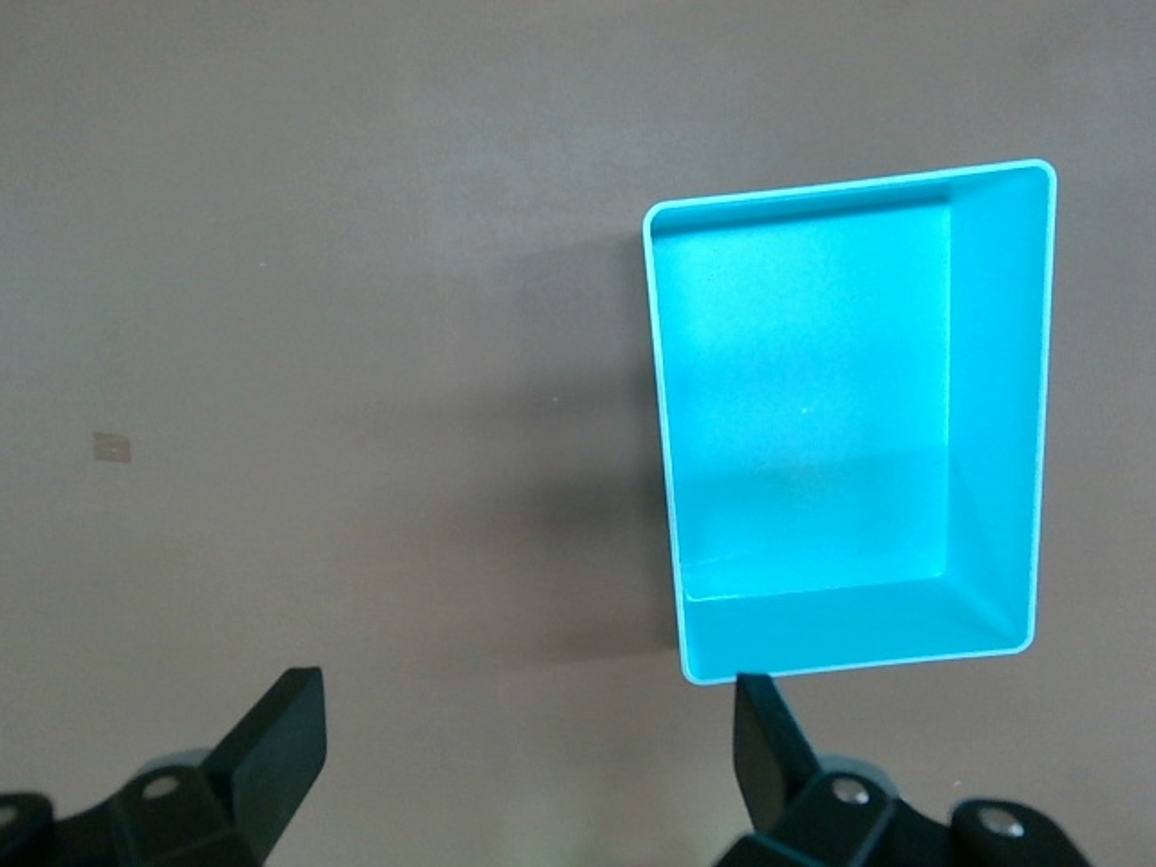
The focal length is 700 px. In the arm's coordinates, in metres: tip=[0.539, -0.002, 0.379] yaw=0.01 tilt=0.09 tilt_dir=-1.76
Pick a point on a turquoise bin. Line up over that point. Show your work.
Turquoise bin: pixel (853, 329)
Spot straight below the gripper: (572, 411)
Error right in the picture ≈ 0.210 m
Error up in the picture ≈ 0.060 m
Picture right, in the arm's axes = (cos(yaw), sin(yaw)) = (cos(0.01), sin(0.01)) = (1.000, 0.010)
Picture up, in the arm's axes = (-sin(yaw), cos(yaw)) = (-0.010, 1.000)
Move = error right · picture right + error up · picture up = 0.210 · (1.000, 0.010) + 0.060 · (-0.010, 1.000) = (0.209, 0.062) m
Target = tip + move = (0.539, -0.002) + (0.209, 0.062) = (0.748, 0.060) m
Distance to move = √(0.209² + 0.062²) = 0.218 m
Already lined up (within 0.02 m)? 0.218 ≥ 0.02, so no
